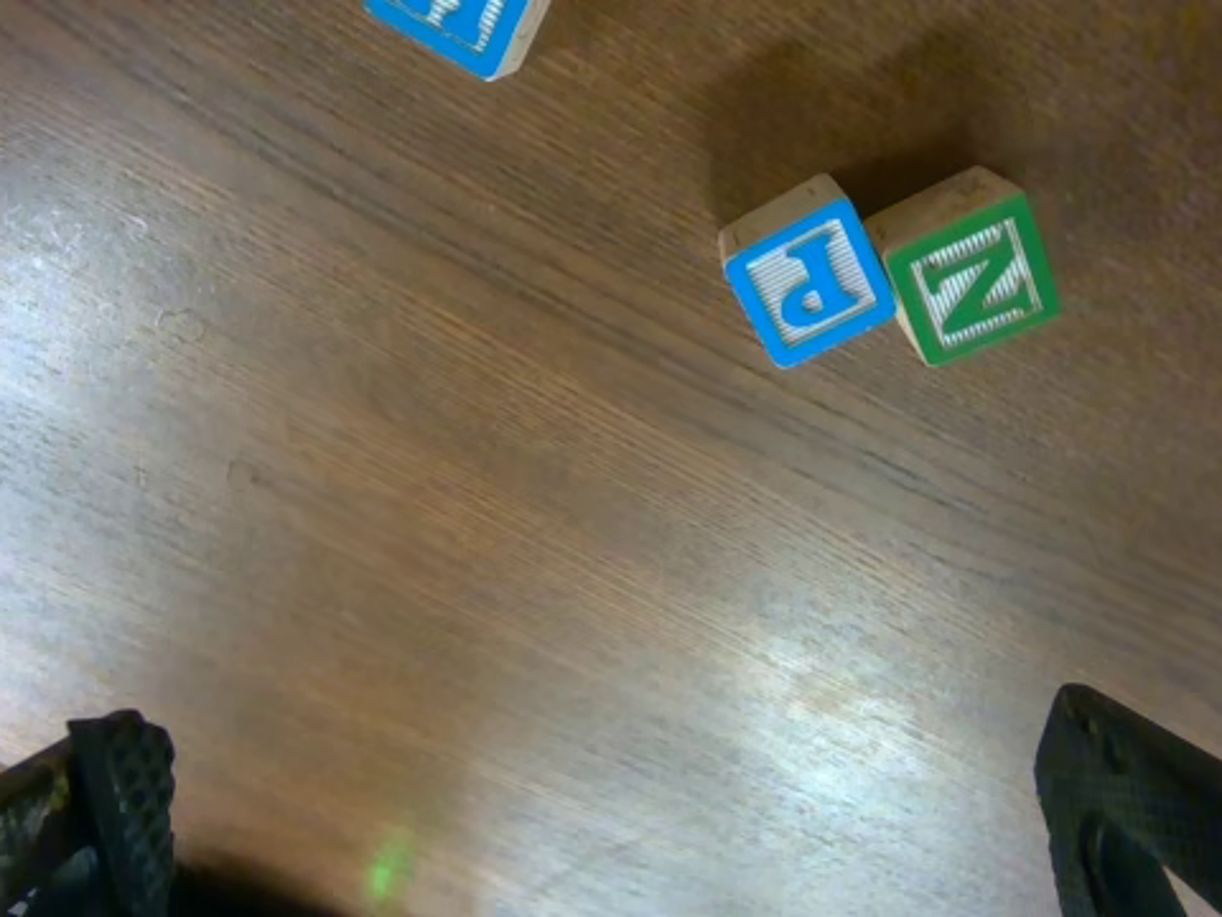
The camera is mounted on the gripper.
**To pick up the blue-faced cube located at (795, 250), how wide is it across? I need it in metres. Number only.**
0.029

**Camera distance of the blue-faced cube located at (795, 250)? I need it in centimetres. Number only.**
18.0

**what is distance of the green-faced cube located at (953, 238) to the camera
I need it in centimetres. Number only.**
17.4

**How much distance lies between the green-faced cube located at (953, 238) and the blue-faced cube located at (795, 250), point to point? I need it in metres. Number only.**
0.033

